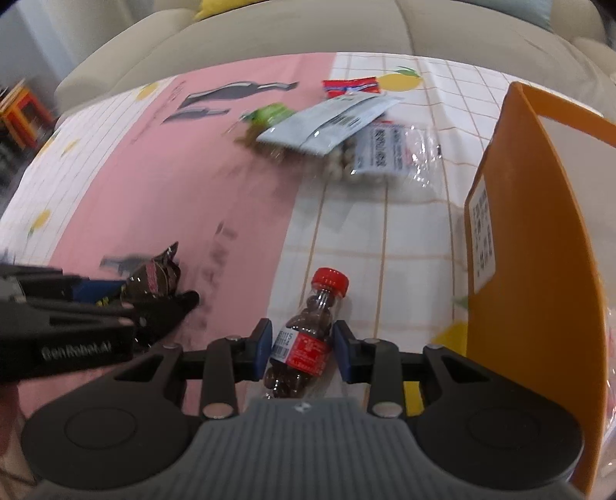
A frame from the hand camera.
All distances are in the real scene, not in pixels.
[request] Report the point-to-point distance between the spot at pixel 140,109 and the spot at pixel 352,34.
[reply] 39.9cm.
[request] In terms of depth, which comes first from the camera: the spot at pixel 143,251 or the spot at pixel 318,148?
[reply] The spot at pixel 318,148.
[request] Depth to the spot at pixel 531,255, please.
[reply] 9.2cm.
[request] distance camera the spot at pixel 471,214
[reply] 17.9cm.
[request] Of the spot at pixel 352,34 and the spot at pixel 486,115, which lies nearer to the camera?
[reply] The spot at pixel 486,115.
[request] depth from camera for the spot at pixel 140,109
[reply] 38.4cm.
